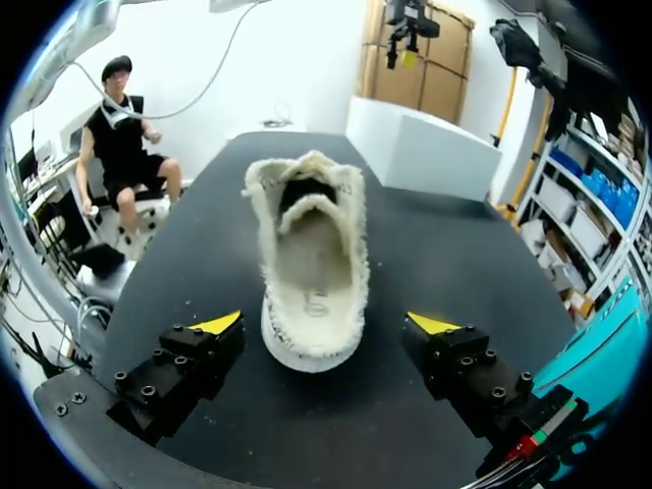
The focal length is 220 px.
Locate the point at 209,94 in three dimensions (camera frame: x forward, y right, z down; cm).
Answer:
(109.6, -82.5, -104.9)

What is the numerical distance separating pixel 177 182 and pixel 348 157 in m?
1.213

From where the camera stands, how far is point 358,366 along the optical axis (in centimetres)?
14.6

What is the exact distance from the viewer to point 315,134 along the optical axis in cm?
63.0

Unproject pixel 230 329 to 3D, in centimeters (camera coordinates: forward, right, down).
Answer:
(9.2, -4.6, 4.3)

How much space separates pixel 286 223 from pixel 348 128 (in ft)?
1.903

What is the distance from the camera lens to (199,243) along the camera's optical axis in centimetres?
22.3

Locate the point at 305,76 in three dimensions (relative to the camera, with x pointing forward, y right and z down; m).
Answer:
(1.122, -0.137, -1.097)

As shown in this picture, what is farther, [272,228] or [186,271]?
[186,271]

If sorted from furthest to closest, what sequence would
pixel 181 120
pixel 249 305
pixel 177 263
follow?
pixel 181 120 > pixel 177 263 > pixel 249 305

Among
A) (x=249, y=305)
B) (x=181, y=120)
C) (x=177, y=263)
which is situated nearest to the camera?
(x=249, y=305)

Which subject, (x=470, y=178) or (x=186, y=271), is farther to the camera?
(x=470, y=178)

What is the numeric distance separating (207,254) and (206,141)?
155.8cm

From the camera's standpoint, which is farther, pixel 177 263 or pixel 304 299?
pixel 177 263

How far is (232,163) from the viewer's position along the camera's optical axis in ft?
1.336

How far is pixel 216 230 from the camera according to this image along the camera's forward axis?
24.3 cm

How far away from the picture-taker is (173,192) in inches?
44.88

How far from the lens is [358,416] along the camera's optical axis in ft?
0.377

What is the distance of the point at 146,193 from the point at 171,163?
0.739 m

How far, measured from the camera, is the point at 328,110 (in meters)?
1.283

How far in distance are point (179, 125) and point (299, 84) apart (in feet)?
3.124

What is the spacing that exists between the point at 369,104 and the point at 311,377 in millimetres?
529

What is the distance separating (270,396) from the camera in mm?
120
